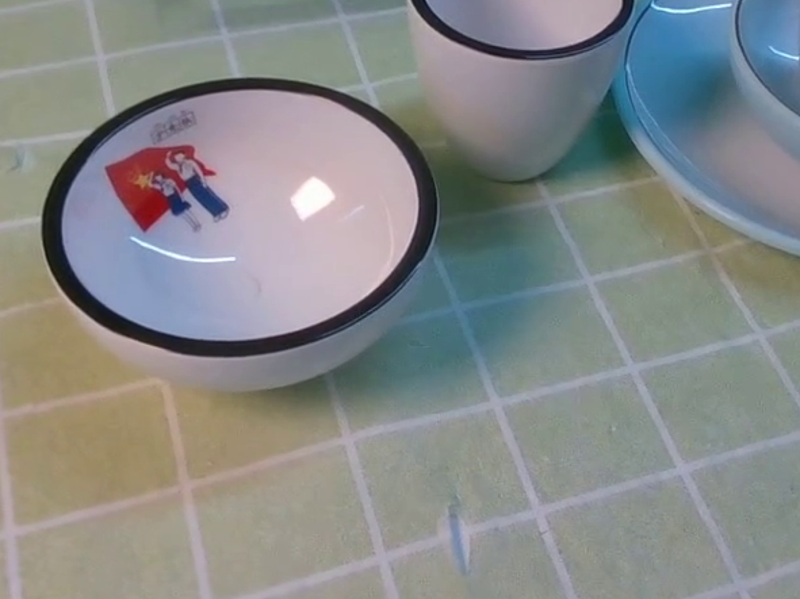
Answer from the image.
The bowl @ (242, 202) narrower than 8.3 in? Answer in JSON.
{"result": true}
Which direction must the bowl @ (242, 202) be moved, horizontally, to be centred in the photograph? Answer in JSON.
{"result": "right"}
